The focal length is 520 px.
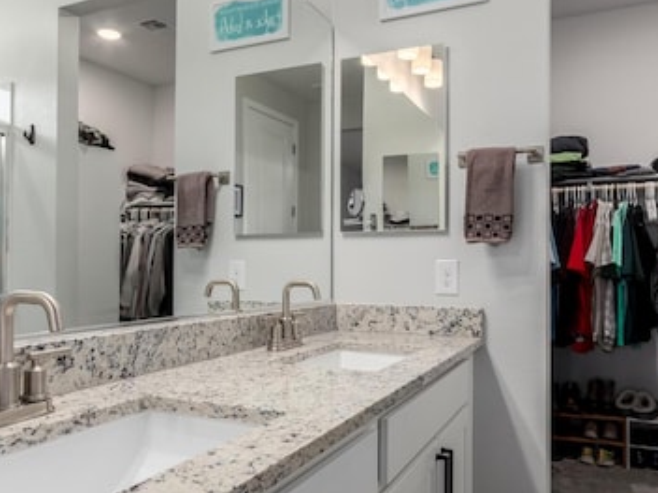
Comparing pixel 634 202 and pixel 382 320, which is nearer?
pixel 382 320

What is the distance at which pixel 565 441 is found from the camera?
9.44ft

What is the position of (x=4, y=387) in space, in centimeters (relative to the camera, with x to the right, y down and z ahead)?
(-52, 23, 85)

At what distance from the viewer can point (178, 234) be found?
1418mm

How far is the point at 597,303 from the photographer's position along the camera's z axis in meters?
2.60

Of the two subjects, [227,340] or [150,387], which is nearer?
[150,387]

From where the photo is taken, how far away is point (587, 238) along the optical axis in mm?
2639

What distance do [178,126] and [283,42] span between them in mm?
646

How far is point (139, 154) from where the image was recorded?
129 cm

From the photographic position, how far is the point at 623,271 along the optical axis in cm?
251

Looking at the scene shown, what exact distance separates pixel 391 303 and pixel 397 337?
14 centimetres

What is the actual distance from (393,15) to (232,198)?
913 mm

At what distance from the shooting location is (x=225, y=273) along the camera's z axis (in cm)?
158

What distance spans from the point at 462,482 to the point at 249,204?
3.61ft

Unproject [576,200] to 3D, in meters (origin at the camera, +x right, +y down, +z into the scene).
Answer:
(1.40, -0.25, 2.84)

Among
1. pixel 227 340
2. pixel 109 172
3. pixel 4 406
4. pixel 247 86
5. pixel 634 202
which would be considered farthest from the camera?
pixel 634 202

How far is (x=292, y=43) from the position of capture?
1872 millimetres

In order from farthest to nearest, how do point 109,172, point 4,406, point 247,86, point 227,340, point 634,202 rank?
point 634,202 → point 247,86 → point 227,340 → point 109,172 → point 4,406

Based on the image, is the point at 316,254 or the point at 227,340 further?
the point at 316,254

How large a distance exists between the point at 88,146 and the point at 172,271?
1.24 feet

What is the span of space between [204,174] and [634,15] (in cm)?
307

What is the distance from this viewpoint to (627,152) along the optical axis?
10.3ft

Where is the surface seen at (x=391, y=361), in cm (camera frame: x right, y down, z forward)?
(19, 35, 155)
